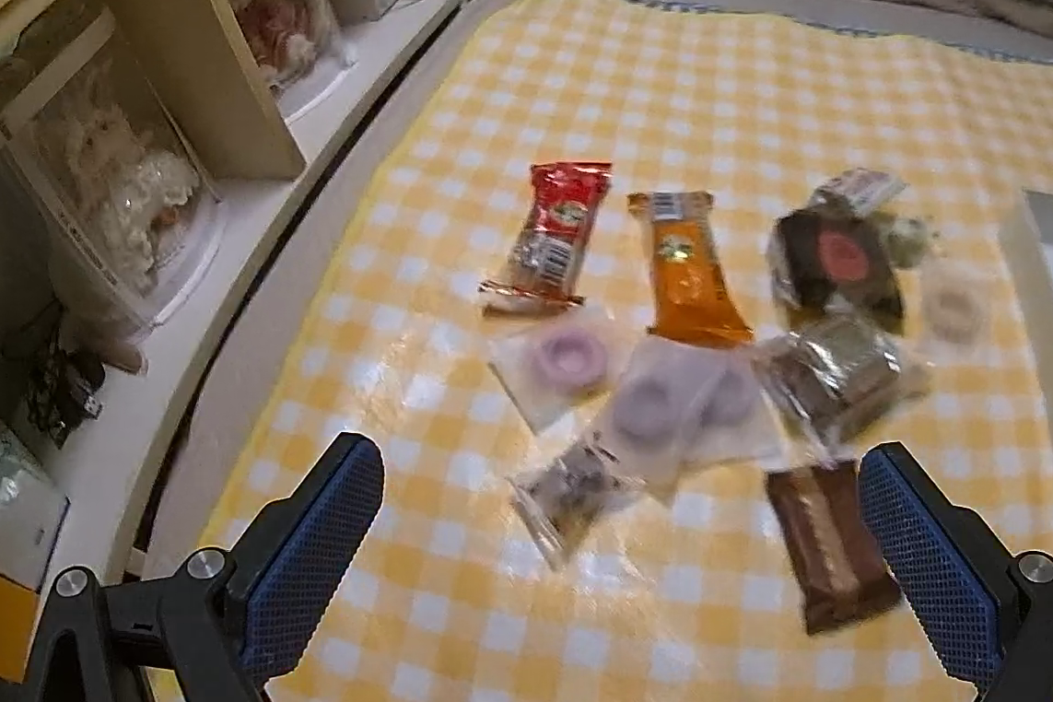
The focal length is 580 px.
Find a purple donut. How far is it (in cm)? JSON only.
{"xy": [568, 360], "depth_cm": 33.3}
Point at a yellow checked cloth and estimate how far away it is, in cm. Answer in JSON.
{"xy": [650, 684], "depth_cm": 22.5}
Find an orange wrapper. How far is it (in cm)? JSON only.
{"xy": [691, 298], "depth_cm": 34.4}
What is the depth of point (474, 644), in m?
0.236
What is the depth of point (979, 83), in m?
0.527
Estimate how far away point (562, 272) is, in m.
0.358
